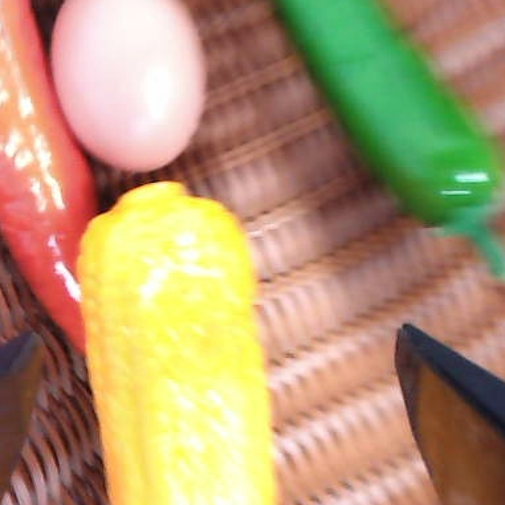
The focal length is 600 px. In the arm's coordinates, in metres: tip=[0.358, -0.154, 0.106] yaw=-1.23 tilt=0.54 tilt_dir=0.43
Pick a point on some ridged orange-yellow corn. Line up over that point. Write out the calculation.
Ridged orange-yellow corn: at (172, 358)
Spot straight below the gripper: (230, 338)
Offset right in the picture ~ -0.013 m
Offset up in the picture ~ -0.005 m
Picture right, in the arm's axes = (cos(yaw), sin(yaw)) = (cos(-1.23), sin(-1.23)) = (0.334, -0.942)
Picture up, in the arm's axes = (-sin(yaw), cos(yaw)) = (0.942, 0.334)
Move = offset right * picture right + offset up * picture up = -0.013 * (0.334, -0.942) + (-0.005) * (0.942, 0.334) = (-0.009, 0.011) m
New position = tip + move = (0.358, -0.154) + (-0.009, 0.011) = (0.349, -0.143) m
Length of the move = sqrt((-0.009)**2 + 0.011**2) = 0.014 m
Lined up before the move (within 0.02 m)? 0.014 < 0.02, so yes
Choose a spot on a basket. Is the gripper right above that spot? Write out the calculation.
Basket: at (345, 277)
Spot straight below the gripper: (230, 338)
Offset right in the picture ~ 0.036 m
Offset up in the picture ~ 0.017 m
Picture right, in the arm's axes = (cos(yaw), sin(yaw)) = (cos(-1.23), sin(-1.23)) = (0.334, -0.942)
Picture up, in the arm's axes = (-sin(yaw), cos(yaw)) = (0.942, 0.334)
Move = offset right * picture right + offset up * picture up = 0.036 * (0.334, -0.942) + 0.017 * (0.942, 0.334) = (0.028, -0.028) m
New position = tip + move = (0.358, -0.154) + (0.028, -0.028) = (0.386, -0.182) m
Length of the move = sqrt(0.028**2 + (-0.028)**2) = 0.040 m
Lined up (within 0.02 m)? 0.040 >= 0.02, so no
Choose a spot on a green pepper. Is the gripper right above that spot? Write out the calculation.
Green pepper: at (369, 81)
Spot straight below the gripper: (230, 338)
Offset right in the picture ~ 0.041 m
Offset up in the picture ~ 0.073 m
Picture right, in the arm's axes = (cos(yaw), sin(yaw)) = (cos(-1.23), sin(-1.23)) = (0.334, -0.942)
Picture up, in the arm's axes = (-sin(yaw), cos(yaw)) = (0.942, 0.334)
Move = offset right * picture right + offset up * picture up = 0.041 * (0.334, -0.942) + 0.073 * (0.942, 0.334) = (0.082, -0.014) m
New position = tip + move = (0.358, -0.154) + (0.082, -0.014) = (0.440, -0.168) m
Length of the move = sqrt(0.082**2 + (-0.014)**2) = 0.083 m
Lined up (within 0.02 m)? 0.083 >= 0.02, so no
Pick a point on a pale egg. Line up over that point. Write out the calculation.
Pale egg: at (129, 66)
Spot straight below the gripper: (230, 338)
Offset right in the picture ~ -0.028 m
Offset up in the picture ~ 0.074 m
Picture right, in the arm's axes = (cos(yaw), sin(yaw)) = (cos(-1.23), sin(-1.23)) = (0.334, -0.942)
Picture up, in the arm's axes = (-sin(yaw), cos(yaw)) = (0.942, 0.334)
Move = offset right * picture right + offset up * picture up = -0.028 * (0.334, -0.942) + 0.074 * (0.942, 0.334) = (0.060, 0.051) m
New position = tip + move = (0.358, -0.154) + (0.060, 0.051) = (0.418, -0.103) m
Length of the move = sqrt(0.060**2 + 0.051**2) = 0.079 m
Lined up before the move (within 0.02 m)? 0.079 >= 0.02, so no
